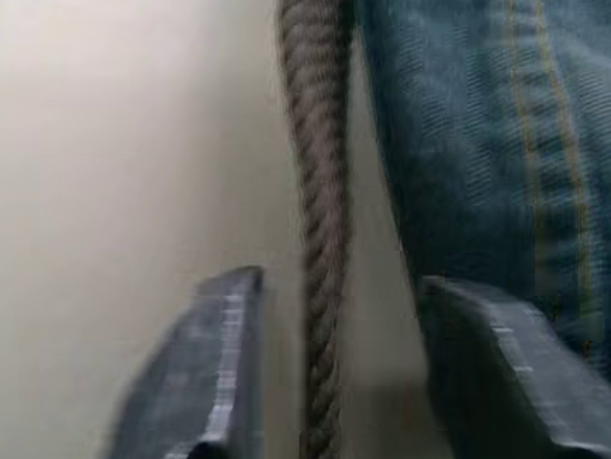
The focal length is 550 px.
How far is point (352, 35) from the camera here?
0.378ft

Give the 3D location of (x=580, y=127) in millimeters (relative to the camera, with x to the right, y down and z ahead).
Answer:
(50, -18, 99)

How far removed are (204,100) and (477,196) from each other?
58mm

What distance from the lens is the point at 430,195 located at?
0.10m

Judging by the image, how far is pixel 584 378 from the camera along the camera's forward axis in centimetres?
6.9

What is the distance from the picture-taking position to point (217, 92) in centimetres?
11.6

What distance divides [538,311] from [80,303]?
0.262 ft

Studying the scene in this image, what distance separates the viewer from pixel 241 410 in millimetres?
66

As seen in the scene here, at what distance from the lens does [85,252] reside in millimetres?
104

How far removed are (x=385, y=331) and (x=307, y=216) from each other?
27 millimetres

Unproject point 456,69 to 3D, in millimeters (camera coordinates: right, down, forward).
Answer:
(30, -32, 109)

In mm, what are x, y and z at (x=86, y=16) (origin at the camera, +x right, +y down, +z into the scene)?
(-47, -45, 117)

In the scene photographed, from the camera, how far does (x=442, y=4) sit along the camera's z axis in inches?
4.49

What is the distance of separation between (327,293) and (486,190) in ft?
0.11

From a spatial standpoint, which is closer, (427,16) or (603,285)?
(603,285)

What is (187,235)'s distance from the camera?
107 mm

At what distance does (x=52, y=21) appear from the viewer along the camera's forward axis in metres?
0.12

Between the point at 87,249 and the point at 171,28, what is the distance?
5.1 centimetres

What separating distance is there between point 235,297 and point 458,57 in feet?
0.22
